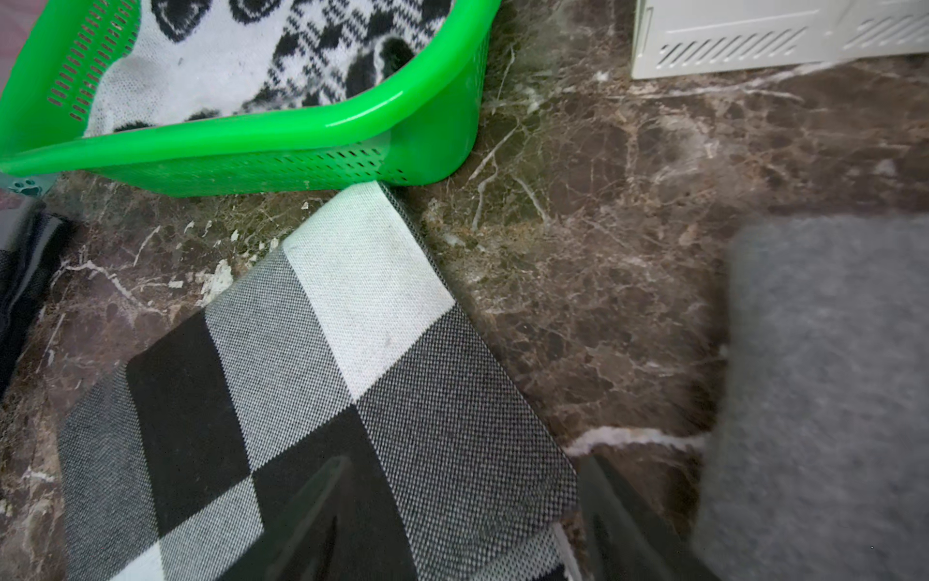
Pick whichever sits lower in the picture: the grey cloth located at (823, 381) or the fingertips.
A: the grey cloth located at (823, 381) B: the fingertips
B: the fingertips
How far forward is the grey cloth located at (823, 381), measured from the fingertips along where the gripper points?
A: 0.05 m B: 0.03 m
B: 0.03 m
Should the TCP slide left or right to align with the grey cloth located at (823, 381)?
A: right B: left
A: right
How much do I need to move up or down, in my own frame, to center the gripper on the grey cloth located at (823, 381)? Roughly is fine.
Up 0.01 m.
